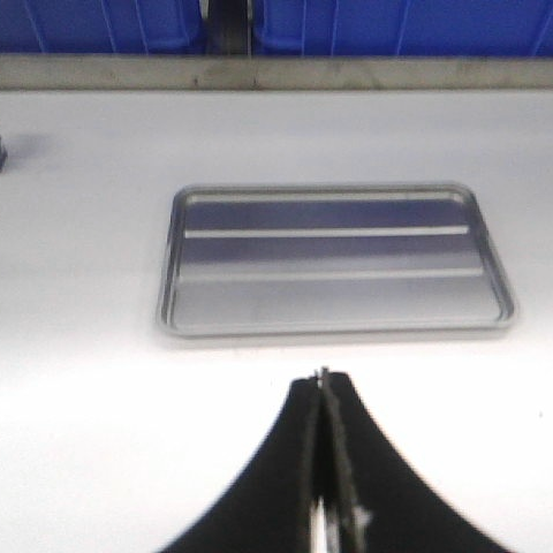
How far off are the gripper fingertips from the shallow grey metal tray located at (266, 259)? I need it in millimeters. Don't use digits.
Answer:
two hundred ninety-one millimetres
